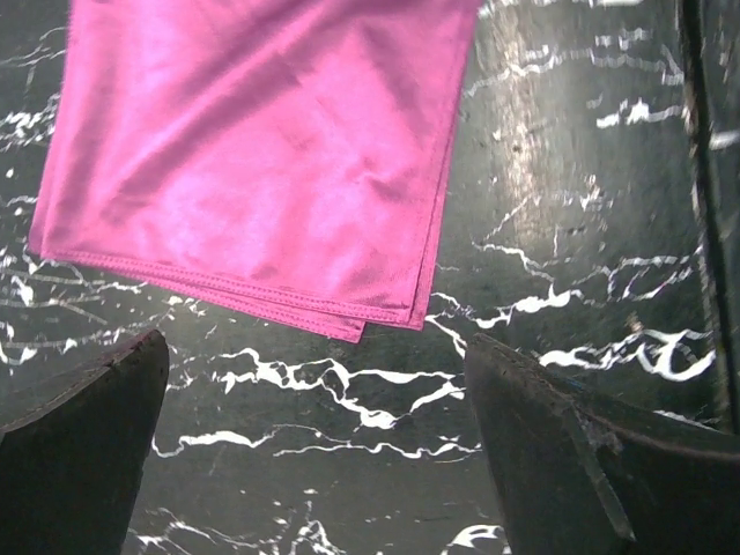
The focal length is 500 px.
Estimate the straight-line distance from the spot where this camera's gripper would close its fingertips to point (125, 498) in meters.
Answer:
0.06

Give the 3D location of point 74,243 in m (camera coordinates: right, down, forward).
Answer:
(-0.191, -0.022, 0.305)

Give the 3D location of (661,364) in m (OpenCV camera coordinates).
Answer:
(0.159, 0.048, 0.288)

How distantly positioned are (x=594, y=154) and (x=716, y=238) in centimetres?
7.8

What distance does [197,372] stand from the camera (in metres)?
0.31

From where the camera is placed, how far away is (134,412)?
11.8 cm

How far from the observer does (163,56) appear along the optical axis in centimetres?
29.9

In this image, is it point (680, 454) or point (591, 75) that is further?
point (591, 75)

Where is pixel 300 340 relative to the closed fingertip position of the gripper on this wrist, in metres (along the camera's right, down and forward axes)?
(-0.027, 0.019, 0.156)

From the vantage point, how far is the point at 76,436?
90 mm

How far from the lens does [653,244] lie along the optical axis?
11.25 inches

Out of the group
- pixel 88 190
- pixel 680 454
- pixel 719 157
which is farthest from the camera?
pixel 88 190

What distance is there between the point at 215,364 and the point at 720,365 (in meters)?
0.29

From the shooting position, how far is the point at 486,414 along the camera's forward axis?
13.5 centimetres

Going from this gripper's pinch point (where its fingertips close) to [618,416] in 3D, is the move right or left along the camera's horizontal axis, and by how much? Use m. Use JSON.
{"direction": "right", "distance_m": 0.059}

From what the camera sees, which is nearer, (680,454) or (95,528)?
(680,454)

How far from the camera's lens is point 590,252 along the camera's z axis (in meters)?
0.29

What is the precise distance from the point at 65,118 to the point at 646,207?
1.159 ft

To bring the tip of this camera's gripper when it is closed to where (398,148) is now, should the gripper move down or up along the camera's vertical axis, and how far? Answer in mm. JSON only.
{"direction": "up", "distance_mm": 93}

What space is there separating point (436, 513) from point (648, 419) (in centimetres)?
24.2

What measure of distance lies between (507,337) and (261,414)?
15.5 centimetres

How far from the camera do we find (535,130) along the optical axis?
288 mm

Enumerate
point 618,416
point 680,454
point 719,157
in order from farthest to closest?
point 719,157 → point 618,416 → point 680,454

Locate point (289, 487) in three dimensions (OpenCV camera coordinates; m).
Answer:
(-0.051, 0.132, 0.309)

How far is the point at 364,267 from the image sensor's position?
11.65 inches

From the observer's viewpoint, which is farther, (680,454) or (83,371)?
(83,371)
